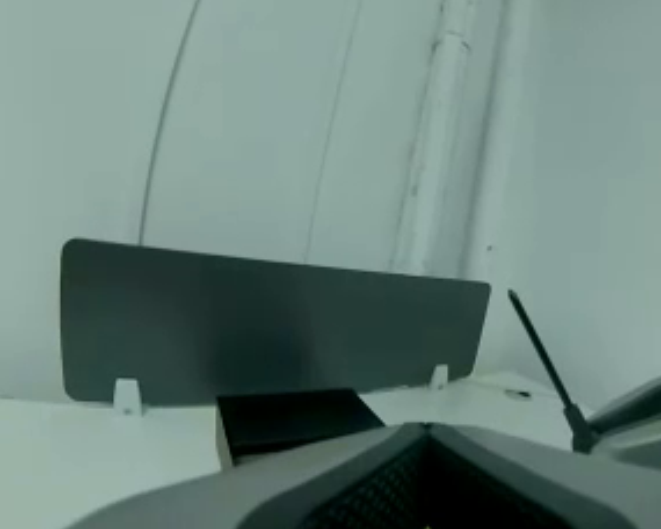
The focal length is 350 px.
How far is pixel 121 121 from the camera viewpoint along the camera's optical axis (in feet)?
1.790

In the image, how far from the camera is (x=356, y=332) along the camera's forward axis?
0.640 meters

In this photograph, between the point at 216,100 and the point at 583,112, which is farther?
the point at 583,112

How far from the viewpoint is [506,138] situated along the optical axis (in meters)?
0.771

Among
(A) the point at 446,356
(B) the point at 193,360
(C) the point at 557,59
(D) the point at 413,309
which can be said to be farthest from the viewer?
(C) the point at 557,59

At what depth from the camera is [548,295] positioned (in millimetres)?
862

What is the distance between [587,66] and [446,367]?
985 millimetres

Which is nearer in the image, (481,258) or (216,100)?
(216,100)

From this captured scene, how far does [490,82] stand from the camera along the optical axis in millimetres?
822

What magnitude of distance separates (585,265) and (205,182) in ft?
3.016

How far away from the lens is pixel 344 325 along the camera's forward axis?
2.060ft

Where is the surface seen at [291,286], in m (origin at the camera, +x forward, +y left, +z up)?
(0.575, 0.064, -0.035)

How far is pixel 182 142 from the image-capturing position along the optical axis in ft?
1.948

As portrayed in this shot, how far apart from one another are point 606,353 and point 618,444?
0.819 metres

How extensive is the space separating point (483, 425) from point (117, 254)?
26.45 inches

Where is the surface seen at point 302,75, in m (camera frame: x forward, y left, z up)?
(0.647, 0.067, 0.367)

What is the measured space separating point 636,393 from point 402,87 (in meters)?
0.756

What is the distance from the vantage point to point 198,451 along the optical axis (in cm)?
45.8

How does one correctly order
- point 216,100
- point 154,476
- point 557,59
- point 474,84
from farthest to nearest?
1. point 557,59
2. point 474,84
3. point 216,100
4. point 154,476

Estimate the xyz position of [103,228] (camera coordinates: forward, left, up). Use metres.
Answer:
(0.565, 0.382, 0.056)

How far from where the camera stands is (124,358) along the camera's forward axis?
1.638ft

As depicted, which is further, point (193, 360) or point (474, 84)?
point (474, 84)

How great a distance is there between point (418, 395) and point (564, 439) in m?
0.312
